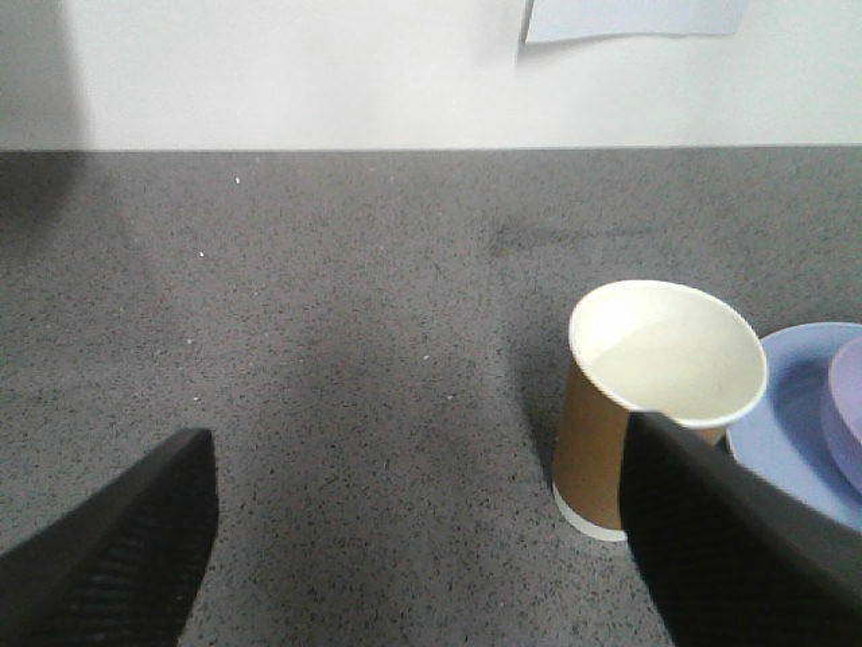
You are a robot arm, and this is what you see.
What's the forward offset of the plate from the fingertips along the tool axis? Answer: approx. 24.1 cm
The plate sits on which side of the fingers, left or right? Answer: right
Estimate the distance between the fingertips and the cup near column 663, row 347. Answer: approx. 26.0 cm
